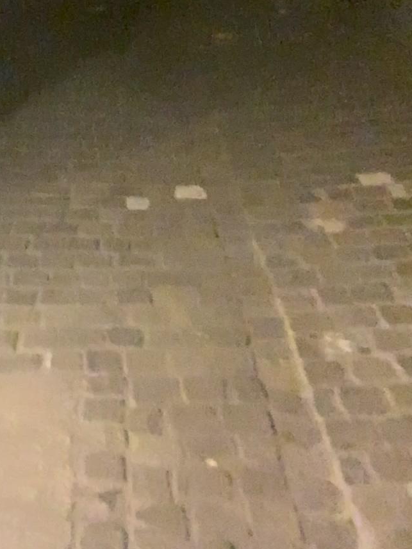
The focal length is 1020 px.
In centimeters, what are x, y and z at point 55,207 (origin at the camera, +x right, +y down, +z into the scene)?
(-47, -21, 318)

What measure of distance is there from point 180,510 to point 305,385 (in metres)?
0.51

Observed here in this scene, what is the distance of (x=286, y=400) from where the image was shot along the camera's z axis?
2328 mm

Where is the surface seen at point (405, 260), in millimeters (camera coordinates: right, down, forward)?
(560, -42, 2910)

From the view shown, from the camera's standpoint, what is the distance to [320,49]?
4910mm

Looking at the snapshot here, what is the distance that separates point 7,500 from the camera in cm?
198

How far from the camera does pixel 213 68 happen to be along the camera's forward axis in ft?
15.2

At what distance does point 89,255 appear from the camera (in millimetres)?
2891

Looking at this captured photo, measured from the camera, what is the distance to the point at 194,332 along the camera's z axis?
2556 mm

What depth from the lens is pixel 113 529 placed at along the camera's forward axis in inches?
75.9

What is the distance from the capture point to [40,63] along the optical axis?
460cm

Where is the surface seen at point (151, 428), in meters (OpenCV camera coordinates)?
(-0.12, 0.32, 2.20)

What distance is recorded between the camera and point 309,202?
3.28 m
